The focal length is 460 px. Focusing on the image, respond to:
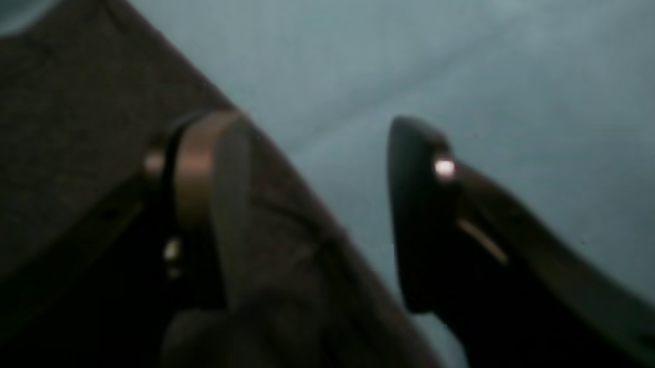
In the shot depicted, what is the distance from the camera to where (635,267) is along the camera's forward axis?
18.3 cm

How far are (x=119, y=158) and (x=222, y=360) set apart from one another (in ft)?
0.349

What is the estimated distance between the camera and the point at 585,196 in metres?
0.193

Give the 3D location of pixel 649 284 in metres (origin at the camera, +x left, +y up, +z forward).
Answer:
(-0.123, -0.039, 0.180)

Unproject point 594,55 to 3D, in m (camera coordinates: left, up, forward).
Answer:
(-0.120, 0.058, 0.209)

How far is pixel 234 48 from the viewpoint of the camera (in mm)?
232

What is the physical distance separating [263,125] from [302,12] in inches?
2.55

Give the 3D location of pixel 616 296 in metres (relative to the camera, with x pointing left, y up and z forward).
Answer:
(-0.039, -0.015, 0.063)

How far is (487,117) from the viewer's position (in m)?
0.208

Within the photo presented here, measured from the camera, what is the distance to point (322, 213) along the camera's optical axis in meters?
0.207

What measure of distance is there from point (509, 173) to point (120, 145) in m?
0.181

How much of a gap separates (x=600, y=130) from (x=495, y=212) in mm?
151

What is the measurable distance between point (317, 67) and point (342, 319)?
0.392 ft

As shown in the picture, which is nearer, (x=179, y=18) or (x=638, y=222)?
(x=638, y=222)

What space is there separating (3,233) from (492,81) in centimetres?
24.5

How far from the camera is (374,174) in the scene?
20.9cm

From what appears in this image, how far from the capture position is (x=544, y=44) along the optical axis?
0.214 meters

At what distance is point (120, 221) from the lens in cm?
7.7

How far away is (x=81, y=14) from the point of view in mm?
242

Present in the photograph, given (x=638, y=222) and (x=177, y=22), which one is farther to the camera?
(x=177, y=22)

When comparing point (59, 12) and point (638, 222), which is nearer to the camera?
point (638, 222)
